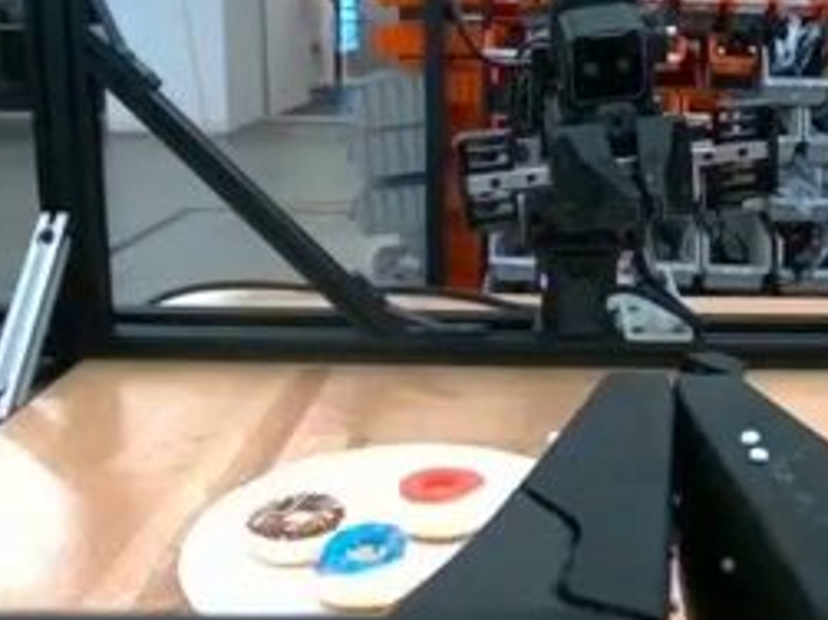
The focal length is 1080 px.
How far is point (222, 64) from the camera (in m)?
4.90
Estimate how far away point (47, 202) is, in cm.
74.2
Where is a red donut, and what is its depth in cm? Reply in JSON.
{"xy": [437, 486], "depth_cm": 53.3}
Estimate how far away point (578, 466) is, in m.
0.08
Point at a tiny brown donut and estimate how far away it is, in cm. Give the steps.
Location: (305, 516)
Endpoints: (252, 516), (341, 516)
Size in the image = 341 − 252 = 89 px
Actual size ≈ 4.1 cm
Distance = focal length × actual size ÷ size in the image = 1080 × 4.1 ÷ 89 = 49.8 cm
